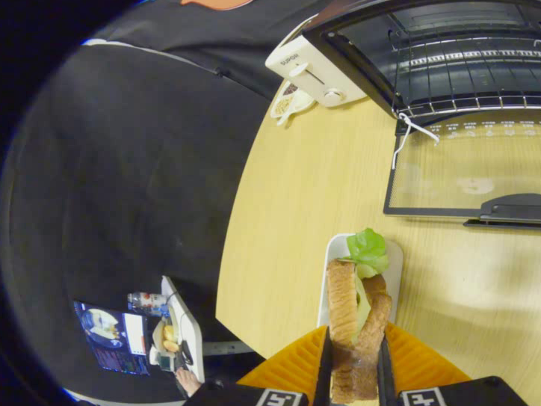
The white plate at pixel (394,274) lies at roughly 208 mm from the camera.
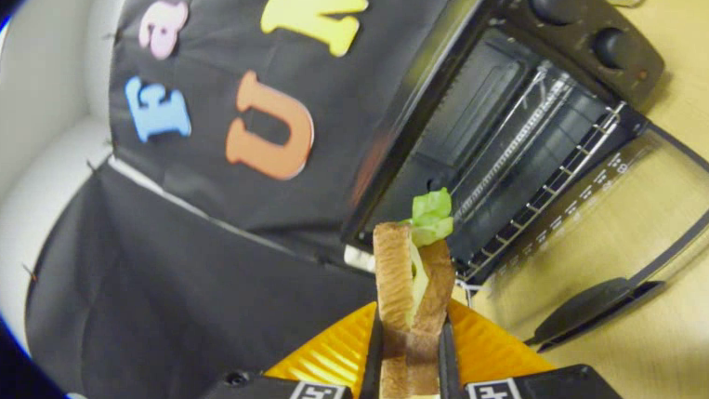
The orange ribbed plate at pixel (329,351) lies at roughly 94 mm from the camera.
